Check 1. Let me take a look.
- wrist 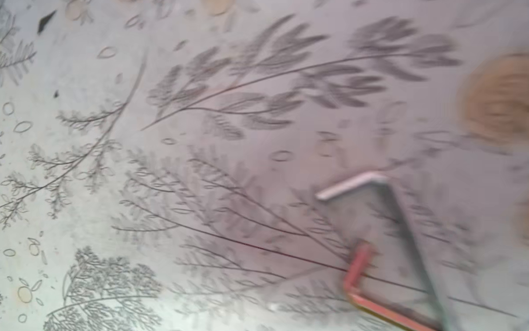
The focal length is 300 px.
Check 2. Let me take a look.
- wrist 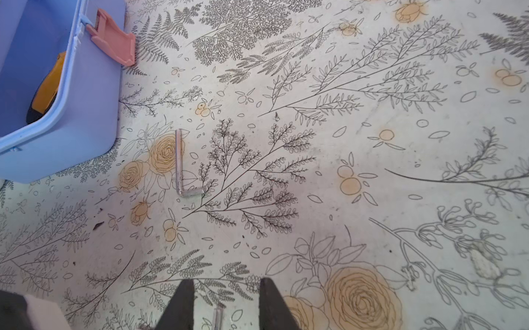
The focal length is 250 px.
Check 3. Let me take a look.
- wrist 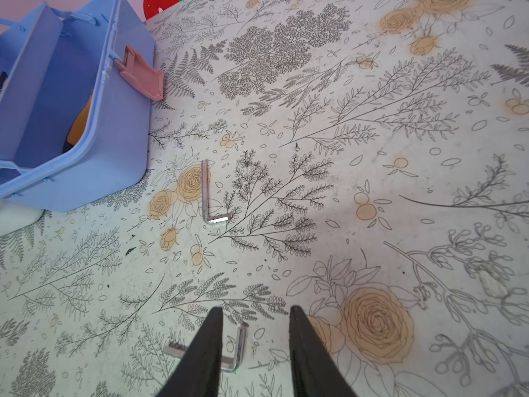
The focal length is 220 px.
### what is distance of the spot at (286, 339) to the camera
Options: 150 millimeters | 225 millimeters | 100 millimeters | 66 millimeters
150 millimeters

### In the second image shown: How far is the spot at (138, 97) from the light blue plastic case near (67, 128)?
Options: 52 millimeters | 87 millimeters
87 millimeters

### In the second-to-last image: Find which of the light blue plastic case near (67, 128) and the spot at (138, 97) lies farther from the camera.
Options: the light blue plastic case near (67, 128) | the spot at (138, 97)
the spot at (138, 97)

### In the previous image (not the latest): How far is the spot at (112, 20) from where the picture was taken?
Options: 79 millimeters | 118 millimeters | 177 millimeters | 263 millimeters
263 millimeters

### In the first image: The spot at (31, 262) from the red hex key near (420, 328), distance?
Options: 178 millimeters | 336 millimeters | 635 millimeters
178 millimeters

